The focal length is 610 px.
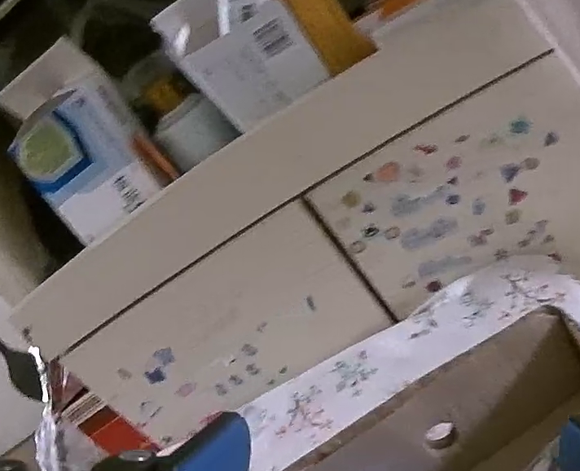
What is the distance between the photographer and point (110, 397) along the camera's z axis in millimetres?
531

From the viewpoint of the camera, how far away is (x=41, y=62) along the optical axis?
0.43 m

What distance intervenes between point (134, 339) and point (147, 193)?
12.7 centimetres

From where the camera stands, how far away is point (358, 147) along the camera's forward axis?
42.3 cm

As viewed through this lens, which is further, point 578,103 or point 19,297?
point 19,297

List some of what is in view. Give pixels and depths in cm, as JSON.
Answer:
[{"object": "cardboard box", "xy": [461, 386], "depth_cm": 31.7}]

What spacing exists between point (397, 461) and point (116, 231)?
267 millimetres

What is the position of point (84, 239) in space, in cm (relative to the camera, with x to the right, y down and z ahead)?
(-16.7, 0.1, 47.4)

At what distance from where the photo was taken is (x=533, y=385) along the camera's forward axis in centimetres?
32.0

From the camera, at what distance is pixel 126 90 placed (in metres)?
0.48

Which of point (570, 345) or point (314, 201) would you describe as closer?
point (570, 345)

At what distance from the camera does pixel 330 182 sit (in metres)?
0.43

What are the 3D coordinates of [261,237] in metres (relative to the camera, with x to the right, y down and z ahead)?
(-0.021, 0.001, 0.455)

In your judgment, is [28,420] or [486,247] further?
[28,420]

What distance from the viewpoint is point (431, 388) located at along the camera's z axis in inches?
12.41

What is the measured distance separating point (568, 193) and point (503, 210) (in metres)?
0.06

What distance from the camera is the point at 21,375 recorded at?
44.93 inches

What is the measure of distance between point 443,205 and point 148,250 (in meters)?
0.23
